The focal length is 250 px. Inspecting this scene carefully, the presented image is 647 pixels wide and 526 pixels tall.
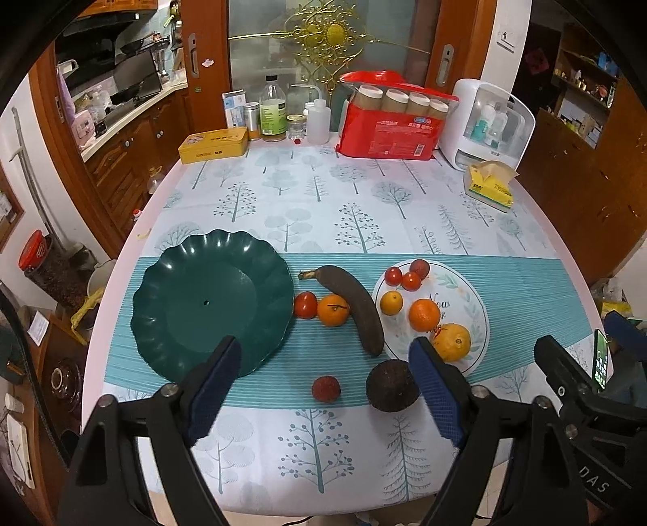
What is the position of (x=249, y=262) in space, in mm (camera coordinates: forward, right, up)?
(356, -107, 17)

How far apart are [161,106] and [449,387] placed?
2190 mm

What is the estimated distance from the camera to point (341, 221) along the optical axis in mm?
435

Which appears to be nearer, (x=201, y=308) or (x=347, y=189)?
(x=201, y=308)

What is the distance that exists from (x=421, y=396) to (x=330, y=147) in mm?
615

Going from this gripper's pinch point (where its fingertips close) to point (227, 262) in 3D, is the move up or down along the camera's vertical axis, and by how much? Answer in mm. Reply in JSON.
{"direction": "up", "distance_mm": 52}

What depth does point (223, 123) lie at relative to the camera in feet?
2.041

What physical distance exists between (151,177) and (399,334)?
1.758m

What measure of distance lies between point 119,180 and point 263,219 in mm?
1289

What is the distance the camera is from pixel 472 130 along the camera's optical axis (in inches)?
20.47

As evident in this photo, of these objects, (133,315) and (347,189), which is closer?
(133,315)

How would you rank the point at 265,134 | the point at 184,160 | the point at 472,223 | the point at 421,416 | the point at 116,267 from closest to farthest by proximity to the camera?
the point at 421,416 → the point at 116,267 → the point at 472,223 → the point at 184,160 → the point at 265,134

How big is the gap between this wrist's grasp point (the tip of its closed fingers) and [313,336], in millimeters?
183

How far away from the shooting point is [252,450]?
8.62 inches

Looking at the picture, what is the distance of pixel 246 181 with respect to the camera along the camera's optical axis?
496 millimetres

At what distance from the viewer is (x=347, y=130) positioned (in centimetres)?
52.3

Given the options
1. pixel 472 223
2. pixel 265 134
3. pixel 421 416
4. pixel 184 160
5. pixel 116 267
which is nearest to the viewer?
pixel 421 416

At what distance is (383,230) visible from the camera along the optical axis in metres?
0.431

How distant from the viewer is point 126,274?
33.8 cm

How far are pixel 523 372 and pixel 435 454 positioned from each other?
0.203 meters

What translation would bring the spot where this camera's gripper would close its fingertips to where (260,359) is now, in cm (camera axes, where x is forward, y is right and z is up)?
(12.9, -6.8, -6.0)

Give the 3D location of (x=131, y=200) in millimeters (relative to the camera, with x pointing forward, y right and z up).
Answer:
(1140, -1165, 453)

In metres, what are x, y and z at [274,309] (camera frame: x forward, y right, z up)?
(0.309, -0.060, -0.044)

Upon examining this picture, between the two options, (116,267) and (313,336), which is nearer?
(313,336)

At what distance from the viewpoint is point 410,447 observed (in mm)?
228

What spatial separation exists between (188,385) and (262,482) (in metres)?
0.228

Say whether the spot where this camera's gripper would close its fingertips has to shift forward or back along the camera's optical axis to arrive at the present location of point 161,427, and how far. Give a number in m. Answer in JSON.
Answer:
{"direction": "back", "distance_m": 0.079}
